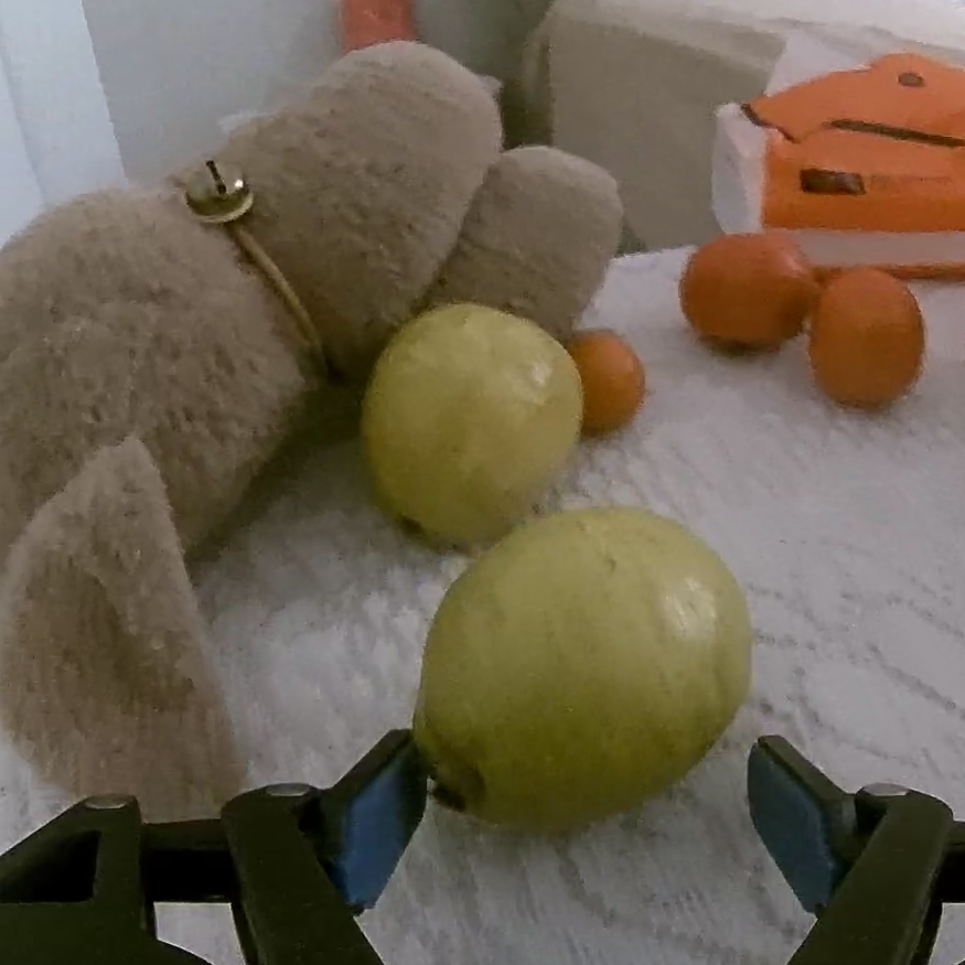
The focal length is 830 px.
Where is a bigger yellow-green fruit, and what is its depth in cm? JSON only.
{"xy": [590, 653], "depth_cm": 12.2}
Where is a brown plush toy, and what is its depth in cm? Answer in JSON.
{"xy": [125, 364], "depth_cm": 16.4}
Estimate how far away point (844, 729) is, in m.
0.17
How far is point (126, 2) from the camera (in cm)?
105.1
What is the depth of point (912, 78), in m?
0.28
